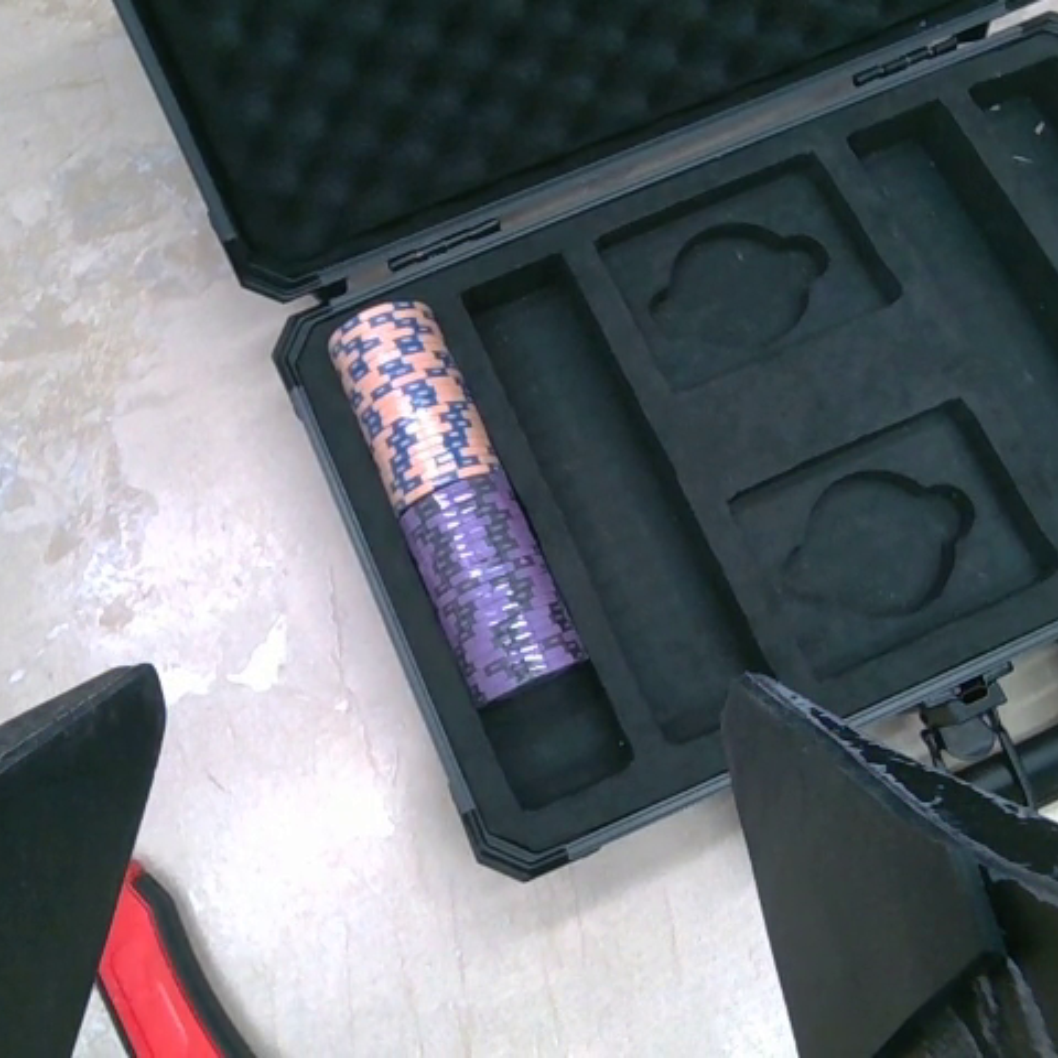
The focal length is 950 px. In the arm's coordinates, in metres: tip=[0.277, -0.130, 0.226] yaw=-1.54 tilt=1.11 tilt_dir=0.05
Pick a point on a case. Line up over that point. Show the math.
Case: at (907, 391)
Going straight down, the gripper lands at: (488, 746)
Offset right in the picture ≈ 0.145 m
Offset up in the picture ≈ 0.120 m
Picture right, in the arm's axes = (cos(yaw), sin(yaw)) = (cos(-1.54), sin(-1.54)) = (0.031, -1.000)
Picture up, in the arm's axes = (-sin(yaw), cos(yaw)) = (1.000, 0.031)
Move = offset right × picture right + offset up × picture up = 0.145 × (0.031, -1.000) + 0.120 × (1.000, 0.031) = (0.124, -0.141) m
Target = tip + move = (0.277, -0.130) + (0.124, -0.141) = (0.401, -0.271) m
Length of the move = √(0.124² + (-0.141)²) = 0.188 m
Lined up to begin with (within 0.02 m)? 0.188 ≥ 0.02, so no
